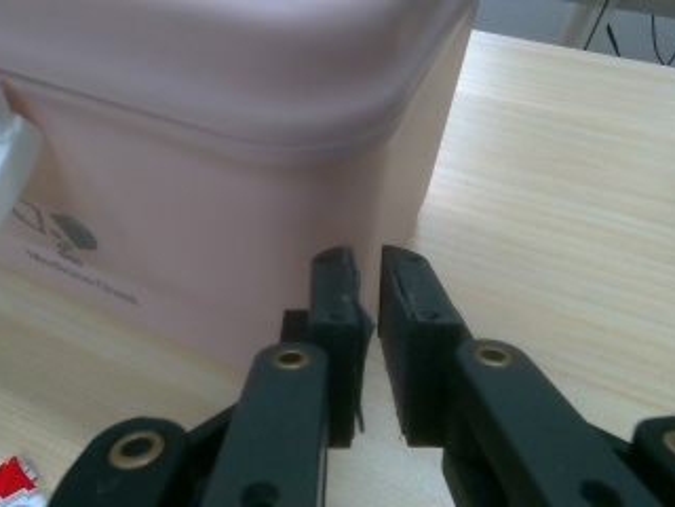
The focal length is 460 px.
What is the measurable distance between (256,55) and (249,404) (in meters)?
0.061

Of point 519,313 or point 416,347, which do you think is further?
point 519,313

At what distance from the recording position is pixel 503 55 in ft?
1.304

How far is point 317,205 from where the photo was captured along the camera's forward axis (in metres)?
0.088

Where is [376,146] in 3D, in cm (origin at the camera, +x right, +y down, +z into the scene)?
(0.7, -1.9, 8.3)

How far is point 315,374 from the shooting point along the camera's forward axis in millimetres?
65

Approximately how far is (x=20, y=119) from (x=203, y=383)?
4.68 inches

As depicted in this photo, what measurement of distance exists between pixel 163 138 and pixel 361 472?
134mm

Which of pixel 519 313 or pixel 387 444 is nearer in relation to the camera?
pixel 387 444

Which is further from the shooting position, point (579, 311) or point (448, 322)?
point (579, 311)

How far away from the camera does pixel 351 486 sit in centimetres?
16.5

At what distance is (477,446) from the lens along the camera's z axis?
6.5 cm

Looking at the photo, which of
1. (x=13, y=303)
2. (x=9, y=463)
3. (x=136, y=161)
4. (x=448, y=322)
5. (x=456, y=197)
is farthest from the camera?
(x=456, y=197)

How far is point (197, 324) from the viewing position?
0.175 metres

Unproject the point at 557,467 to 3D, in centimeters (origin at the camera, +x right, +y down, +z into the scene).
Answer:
(2.3, 2.2, 4.8)

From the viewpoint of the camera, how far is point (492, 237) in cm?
25.3

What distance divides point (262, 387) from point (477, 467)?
0.033 meters

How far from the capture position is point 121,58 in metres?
0.091

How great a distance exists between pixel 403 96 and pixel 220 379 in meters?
0.149

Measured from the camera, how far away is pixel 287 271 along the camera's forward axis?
10.8 centimetres

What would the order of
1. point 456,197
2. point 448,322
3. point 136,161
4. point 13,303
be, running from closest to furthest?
point 448,322
point 136,161
point 13,303
point 456,197

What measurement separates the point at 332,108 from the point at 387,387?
144mm

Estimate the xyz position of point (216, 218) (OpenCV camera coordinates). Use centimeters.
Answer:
(-2.7, -0.8, 10.0)
